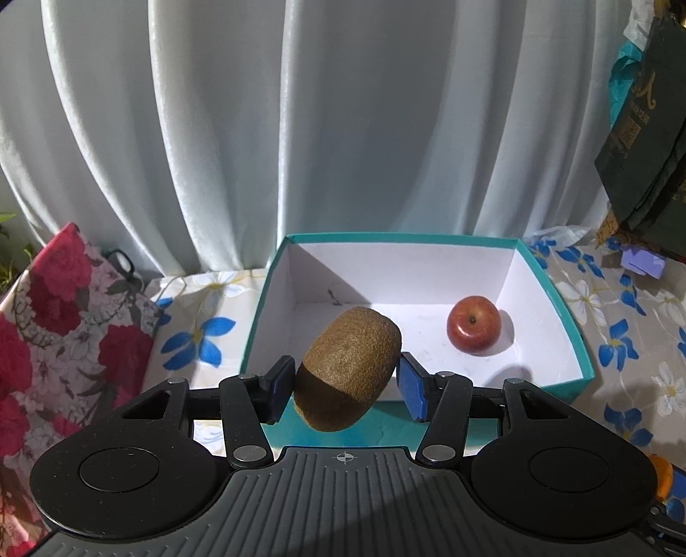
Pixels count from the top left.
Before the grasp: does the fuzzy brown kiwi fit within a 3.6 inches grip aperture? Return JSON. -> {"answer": true}
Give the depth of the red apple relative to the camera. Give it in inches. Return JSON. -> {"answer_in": 12.9}
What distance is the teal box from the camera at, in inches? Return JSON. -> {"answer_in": 9.1}
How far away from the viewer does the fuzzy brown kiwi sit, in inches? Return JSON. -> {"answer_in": 5.1}
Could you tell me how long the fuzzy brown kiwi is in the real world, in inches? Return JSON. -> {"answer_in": 2.4}
